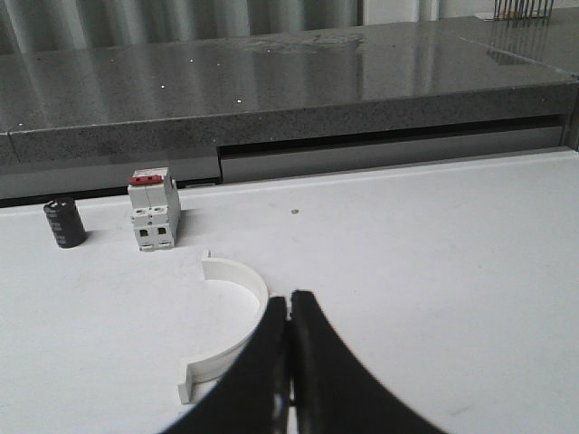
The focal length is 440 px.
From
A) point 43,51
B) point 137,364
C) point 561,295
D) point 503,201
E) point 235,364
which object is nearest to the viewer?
point 235,364

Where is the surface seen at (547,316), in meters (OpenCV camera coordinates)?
(0.201, 0.084, 0.346)

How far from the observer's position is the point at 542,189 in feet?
1.694

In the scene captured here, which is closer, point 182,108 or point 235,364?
point 235,364

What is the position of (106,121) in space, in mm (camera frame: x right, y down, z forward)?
(-211, -99, 525)

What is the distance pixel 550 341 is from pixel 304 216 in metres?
0.257

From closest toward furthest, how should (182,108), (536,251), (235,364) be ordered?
(235,364)
(536,251)
(182,108)

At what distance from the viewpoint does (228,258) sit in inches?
17.19

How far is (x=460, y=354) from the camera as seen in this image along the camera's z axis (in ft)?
1.048

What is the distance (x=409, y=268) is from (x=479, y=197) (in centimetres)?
16.1

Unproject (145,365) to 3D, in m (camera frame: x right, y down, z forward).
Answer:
(-0.103, 0.116, 0.328)

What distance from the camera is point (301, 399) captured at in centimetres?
8.9

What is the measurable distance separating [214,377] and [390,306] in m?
0.150

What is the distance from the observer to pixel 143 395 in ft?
1.003

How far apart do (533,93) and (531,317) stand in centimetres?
32.1

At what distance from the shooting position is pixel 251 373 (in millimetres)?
77

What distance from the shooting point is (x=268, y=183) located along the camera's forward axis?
0.569m

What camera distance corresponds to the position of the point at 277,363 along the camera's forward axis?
0.270 ft

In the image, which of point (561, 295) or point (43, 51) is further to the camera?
point (43, 51)

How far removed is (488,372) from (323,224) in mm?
220

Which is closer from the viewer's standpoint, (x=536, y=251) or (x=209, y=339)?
(x=209, y=339)

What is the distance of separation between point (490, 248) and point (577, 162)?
0.812 ft

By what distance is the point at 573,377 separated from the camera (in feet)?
0.976
